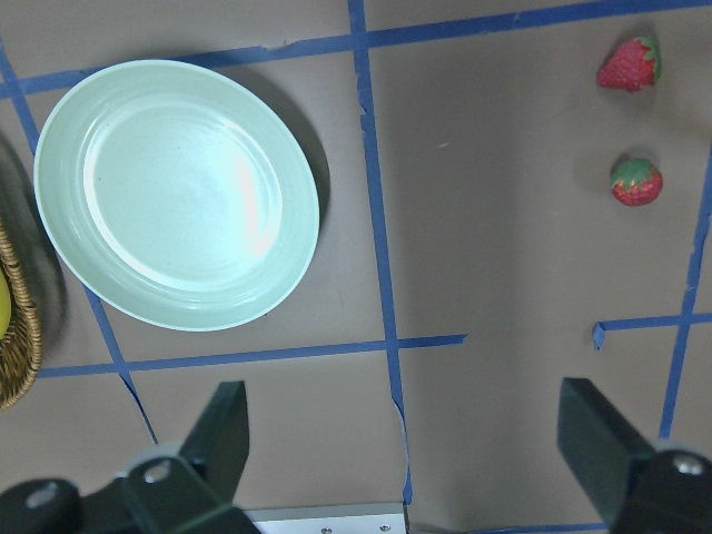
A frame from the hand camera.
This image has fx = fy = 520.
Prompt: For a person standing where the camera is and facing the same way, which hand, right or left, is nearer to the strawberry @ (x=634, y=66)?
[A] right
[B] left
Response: A

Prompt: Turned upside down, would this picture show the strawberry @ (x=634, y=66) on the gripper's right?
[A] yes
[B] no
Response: B

